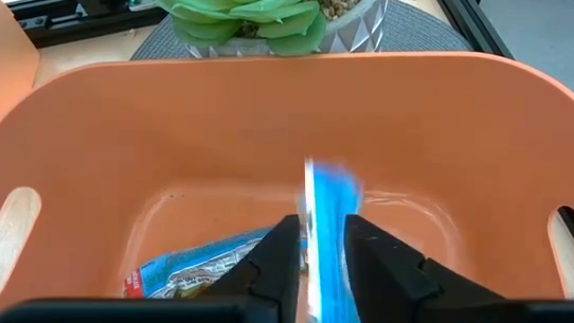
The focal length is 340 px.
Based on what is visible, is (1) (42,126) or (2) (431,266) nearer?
(2) (431,266)

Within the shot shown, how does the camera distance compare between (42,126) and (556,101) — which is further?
(42,126)

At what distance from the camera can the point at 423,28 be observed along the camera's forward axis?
309mm

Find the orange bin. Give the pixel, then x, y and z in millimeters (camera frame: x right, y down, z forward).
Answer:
(266, 136), at (-12, -15, 205)

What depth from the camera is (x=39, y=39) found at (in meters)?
0.388

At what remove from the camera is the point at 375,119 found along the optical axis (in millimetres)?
192

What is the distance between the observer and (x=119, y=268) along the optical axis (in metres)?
0.235

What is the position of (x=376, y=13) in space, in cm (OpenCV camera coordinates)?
(4.4, -7.3, 16.9)

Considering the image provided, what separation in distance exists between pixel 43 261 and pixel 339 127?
0.593 ft

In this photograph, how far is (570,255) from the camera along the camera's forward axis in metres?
0.201

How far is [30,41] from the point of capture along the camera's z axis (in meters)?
0.375

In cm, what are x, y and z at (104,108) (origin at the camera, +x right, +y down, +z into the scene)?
(-9.9, -2.9, 18.7)

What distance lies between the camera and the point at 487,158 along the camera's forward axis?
0.187 m

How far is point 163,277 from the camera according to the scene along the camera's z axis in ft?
0.715

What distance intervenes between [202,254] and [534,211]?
19.0 cm

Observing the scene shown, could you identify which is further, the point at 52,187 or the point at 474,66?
the point at 52,187

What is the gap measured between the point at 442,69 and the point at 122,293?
236mm

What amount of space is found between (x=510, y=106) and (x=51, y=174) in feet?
0.792
